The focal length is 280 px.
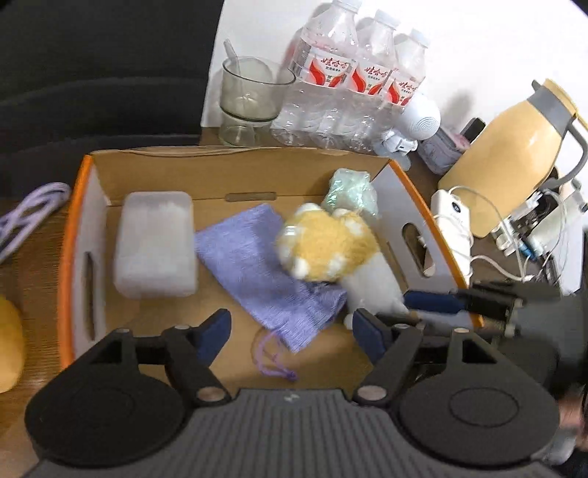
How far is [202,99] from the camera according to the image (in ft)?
0.669

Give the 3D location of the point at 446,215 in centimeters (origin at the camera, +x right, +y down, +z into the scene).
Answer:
(21.8, -4.2, 34.1)

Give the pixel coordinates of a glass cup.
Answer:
(250,96)

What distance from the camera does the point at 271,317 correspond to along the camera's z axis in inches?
8.41

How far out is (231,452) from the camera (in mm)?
40

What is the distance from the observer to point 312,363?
0.215m

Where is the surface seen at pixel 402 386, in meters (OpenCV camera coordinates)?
(0.030, 0.038, 0.063)

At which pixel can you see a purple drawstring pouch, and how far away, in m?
(265, 272), 0.233 m

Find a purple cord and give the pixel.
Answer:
[26, 217]

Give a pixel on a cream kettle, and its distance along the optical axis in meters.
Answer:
(515, 154), 0.294 meters

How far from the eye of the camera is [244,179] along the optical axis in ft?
0.875

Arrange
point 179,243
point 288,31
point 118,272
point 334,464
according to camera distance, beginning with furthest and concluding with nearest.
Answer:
point 288,31 → point 179,243 → point 118,272 → point 334,464

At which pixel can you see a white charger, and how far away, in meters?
[452,228], 0.333 meters

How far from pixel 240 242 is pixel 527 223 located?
55.1 centimetres

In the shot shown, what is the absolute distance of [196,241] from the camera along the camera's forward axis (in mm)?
234

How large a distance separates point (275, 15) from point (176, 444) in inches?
14.39

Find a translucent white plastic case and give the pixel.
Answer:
(154, 242)

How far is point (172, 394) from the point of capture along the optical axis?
55 millimetres

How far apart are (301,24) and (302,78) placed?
7.8cm

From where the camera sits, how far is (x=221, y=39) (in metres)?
0.248

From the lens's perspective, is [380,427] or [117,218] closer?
[380,427]

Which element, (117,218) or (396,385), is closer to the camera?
(396,385)

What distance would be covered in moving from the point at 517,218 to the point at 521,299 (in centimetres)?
42.9
